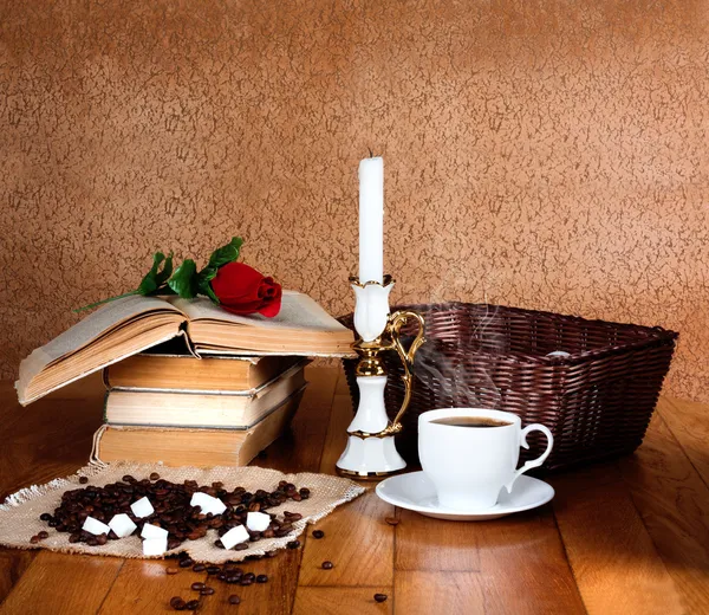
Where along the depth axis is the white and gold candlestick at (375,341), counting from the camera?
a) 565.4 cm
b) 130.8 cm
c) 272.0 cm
b

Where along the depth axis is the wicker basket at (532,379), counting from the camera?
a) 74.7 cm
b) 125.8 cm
b

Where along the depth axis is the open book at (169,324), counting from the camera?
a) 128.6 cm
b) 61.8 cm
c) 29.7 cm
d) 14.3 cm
a

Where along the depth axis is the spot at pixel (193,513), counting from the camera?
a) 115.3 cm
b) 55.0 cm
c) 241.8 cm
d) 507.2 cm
a

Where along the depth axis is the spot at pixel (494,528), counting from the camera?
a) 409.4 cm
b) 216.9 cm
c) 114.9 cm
c

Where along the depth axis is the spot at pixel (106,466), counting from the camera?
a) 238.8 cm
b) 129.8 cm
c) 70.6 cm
b

